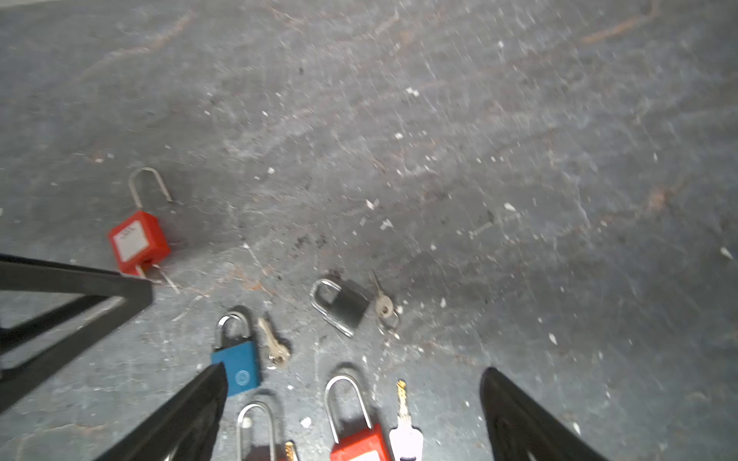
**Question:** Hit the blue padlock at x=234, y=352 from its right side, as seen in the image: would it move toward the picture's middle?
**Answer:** no

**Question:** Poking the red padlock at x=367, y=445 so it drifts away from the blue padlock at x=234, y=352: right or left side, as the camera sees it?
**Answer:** left

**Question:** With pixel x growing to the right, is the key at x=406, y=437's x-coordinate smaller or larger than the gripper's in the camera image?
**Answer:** larger

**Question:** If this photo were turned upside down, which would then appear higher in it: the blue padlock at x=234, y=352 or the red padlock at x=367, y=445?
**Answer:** the red padlock

